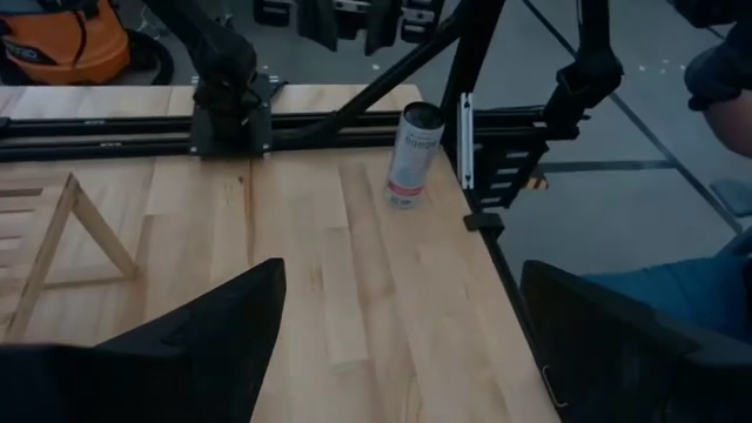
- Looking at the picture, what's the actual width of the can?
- ~5.2 cm.
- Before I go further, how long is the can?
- ~15.8 cm.
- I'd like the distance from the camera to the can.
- ~48.3 cm.
